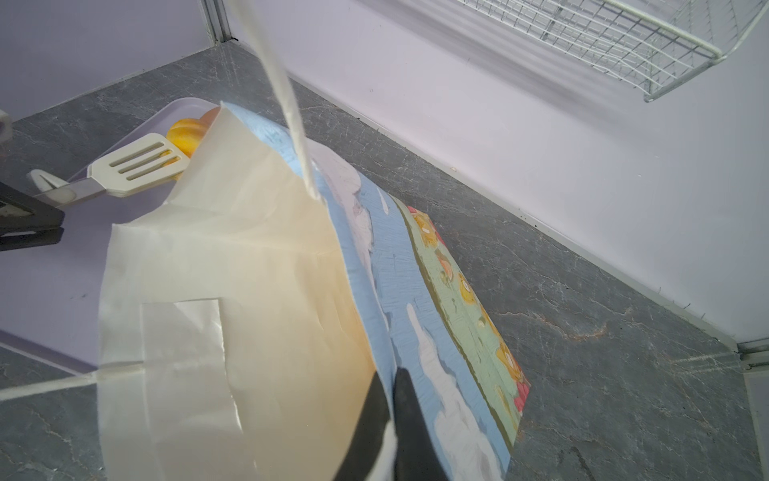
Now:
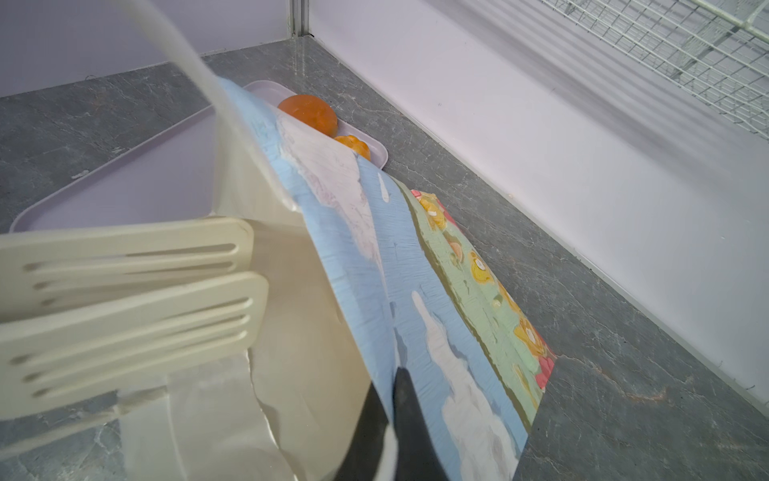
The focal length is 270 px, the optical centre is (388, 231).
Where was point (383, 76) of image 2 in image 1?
[312, 71]
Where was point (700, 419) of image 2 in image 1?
[638, 344]
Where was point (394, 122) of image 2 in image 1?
[329, 116]
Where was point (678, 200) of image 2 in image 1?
[596, 148]
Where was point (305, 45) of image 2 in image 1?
[228, 51]
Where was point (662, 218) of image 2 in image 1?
[586, 166]
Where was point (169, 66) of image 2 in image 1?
[80, 100]
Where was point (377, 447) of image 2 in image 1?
on the gripper
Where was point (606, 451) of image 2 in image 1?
[550, 391]
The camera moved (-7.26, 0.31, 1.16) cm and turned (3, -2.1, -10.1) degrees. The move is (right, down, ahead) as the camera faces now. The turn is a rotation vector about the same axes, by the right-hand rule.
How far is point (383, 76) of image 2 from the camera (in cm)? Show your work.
In image 1: (312, 71)
Lens distortion: small, but non-square pixels can throw off triangulation
Depth ≈ 58.1 cm
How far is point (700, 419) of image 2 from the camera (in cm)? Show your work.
In image 1: (638, 344)
Lens distortion: small, but non-square pixels can throw off triangulation
Depth ≈ 36.8 cm
